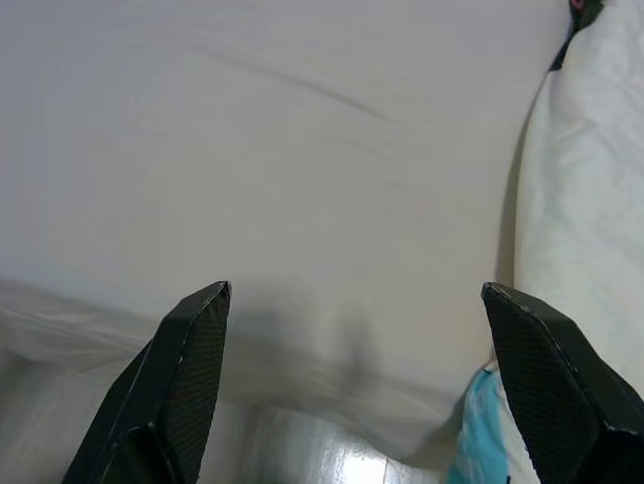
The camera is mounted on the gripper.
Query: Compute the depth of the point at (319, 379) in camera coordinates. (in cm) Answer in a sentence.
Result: The image puts the point at (319, 379) at a depth of 31.3cm.
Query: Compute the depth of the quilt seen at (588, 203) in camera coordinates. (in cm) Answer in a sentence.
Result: The image puts the quilt seen at (588, 203) at a depth of 27.2cm.
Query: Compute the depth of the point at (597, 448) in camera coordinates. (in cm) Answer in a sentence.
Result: The image puts the point at (597, 448) at a depth of 6.7cm.
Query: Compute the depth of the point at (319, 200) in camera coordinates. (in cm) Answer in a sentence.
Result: The image puts the point at (319, 200) at a depth of 33.5cm.
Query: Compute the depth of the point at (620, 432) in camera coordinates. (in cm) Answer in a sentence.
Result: The image puts the point at (620, 432) at a depth of 6.4cm.
